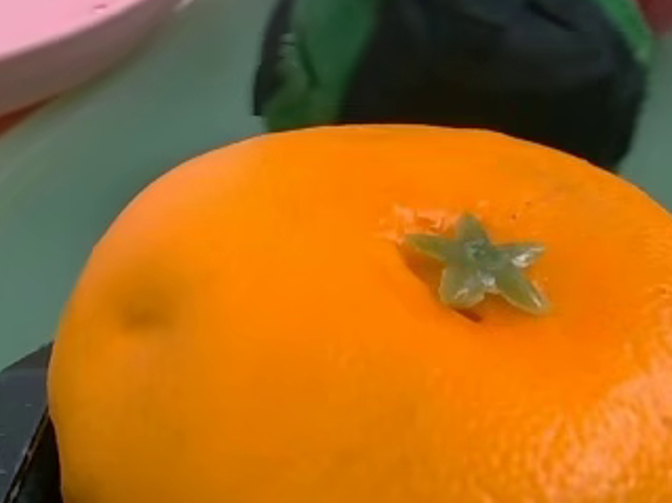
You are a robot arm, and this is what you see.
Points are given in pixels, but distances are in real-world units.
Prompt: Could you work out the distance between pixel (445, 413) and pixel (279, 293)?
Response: I get 1.5 centimetres.

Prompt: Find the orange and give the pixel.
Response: (456, 438)

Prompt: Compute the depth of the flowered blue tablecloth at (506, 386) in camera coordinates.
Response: I can't spot any flowered blue tablecloth.

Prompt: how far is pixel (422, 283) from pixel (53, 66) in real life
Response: It comes to 12.3 centimetres.

